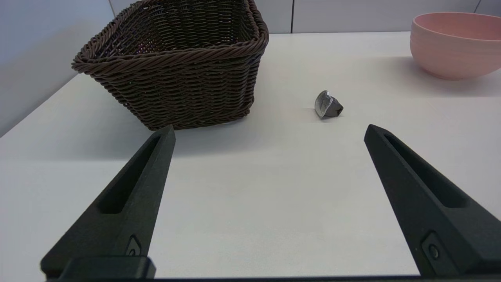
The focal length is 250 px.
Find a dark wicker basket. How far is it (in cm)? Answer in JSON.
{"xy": [175, 66], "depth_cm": 23.7}
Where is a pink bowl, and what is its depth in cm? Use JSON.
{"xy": [456, 43], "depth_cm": 33.7}
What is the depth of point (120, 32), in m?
0.341
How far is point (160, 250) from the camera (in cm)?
19.8
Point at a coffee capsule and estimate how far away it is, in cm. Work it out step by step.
Position in the image: (328, 105)
Endpoints: (317, 97), (336, 116)
Span in the image = √((336 − 317)² + (116 − 97)²) = 27 px
Real span ≈ 3.5 cm
Distance from the camera = focal length × real span ÷ span in the image = 250 × 3.5 ÷ 27 = 32.4 cm
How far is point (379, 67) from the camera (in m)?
0.438
